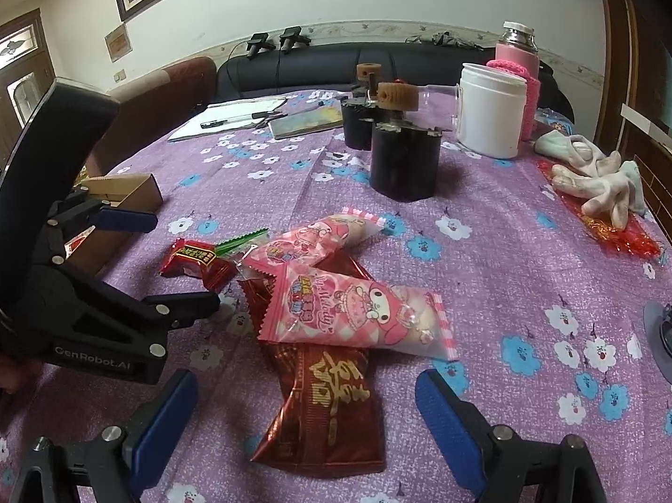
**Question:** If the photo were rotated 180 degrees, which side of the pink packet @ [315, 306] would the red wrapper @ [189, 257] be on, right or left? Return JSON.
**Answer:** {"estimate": "right"}

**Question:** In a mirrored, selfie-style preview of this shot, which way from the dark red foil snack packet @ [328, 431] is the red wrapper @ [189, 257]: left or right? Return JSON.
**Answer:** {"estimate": "right"}

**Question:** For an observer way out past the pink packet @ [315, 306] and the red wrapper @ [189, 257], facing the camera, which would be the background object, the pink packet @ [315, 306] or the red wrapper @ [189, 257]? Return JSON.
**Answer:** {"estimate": "the pink packet"}

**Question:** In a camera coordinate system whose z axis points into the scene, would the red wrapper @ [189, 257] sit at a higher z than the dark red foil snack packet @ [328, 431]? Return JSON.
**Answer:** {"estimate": "yes"}

